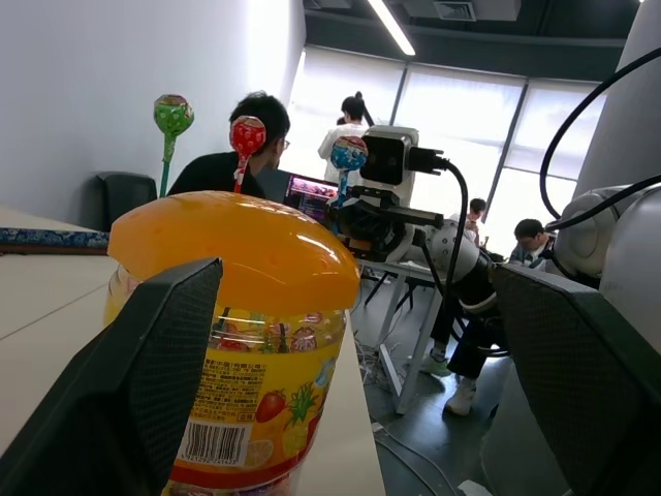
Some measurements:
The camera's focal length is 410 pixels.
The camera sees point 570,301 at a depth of seven centimetres.
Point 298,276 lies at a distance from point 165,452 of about twelve centimetres.
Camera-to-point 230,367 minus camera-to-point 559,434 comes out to eleven centimetres.
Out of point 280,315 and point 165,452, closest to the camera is point 165,452.
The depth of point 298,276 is nineteen centimetres.
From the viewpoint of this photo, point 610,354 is six centimetres away.
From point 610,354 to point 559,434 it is two centimetres.
